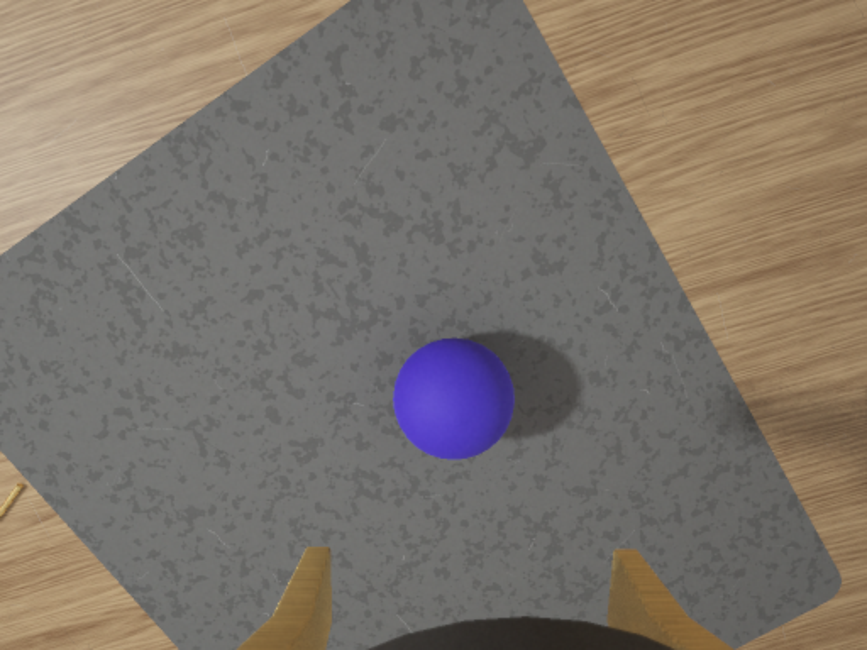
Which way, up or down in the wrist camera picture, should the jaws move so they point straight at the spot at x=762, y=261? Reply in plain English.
For pointing at the spot at x=762, y=261, the required shift in the wrist image is up.
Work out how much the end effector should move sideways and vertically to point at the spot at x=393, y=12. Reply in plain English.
Relative to where the gripper currently aims, the spot at x=393, y=12 lies 0.9 in left and 6.6 in up.
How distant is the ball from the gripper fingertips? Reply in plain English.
The straight-line distance between the gripper tips and the ball is 4.5 in.
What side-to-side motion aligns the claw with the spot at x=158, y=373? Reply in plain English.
In the left-right direction, the spot at x=158, y=373 is displaced from the claw by 5.8 in left.
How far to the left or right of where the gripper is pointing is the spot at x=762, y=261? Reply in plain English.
Lining my fingers up with the spot at x=762, y=261 takes a sideways move of 6.3 in right.
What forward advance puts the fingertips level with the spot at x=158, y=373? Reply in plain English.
The fingertips would come level with the spot at x=158, y=373 after a forward move of 6.7 in.
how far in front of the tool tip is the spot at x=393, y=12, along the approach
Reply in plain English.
Moving straight along its axis, the tool tip reaches the level of the spot at x=393, y=12 after 6.6 in.
